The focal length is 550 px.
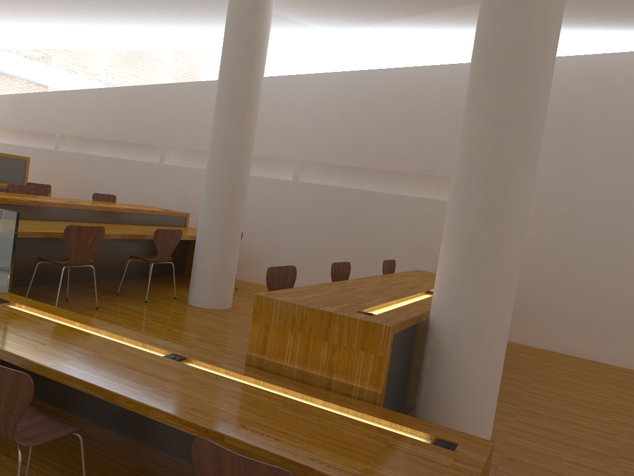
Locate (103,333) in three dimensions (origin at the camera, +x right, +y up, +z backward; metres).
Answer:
(-1.22, -0.54, -3.12)

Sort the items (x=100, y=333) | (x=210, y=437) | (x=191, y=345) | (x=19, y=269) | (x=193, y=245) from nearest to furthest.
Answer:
(x=210, y=437) < (x=100, y=333) < (x=191, y=345) < (x=19, y=269) < (x=193, y=245)

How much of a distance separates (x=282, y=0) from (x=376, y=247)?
2.94 metres

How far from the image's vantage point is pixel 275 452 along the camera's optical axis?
6.33 feet

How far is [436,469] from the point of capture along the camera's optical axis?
1.99 metres

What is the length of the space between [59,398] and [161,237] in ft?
6.43

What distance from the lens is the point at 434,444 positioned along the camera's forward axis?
7.32ft

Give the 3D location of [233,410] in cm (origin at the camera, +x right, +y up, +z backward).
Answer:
(-34, -71, -225)

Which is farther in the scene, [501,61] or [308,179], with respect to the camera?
[308,179]

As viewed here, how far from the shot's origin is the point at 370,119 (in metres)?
6.50

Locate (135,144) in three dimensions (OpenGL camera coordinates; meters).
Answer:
(-2.76, 1.43, -8.38)

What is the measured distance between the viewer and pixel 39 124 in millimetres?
9002

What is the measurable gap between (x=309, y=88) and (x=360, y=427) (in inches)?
209

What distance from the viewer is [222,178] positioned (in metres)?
5.12

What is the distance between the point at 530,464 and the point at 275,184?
195 inches

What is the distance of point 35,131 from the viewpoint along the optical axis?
9092 millimetres

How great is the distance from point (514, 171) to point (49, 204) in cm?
422

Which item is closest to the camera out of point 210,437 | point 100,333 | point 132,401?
point 210,437

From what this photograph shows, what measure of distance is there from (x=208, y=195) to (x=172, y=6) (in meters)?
3.07

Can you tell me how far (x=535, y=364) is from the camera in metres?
4.93

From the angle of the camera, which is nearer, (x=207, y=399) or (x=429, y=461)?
(x=429, y=461)

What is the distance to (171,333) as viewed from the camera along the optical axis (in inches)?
163

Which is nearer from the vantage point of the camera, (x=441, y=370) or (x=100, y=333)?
(x=441, y=370)
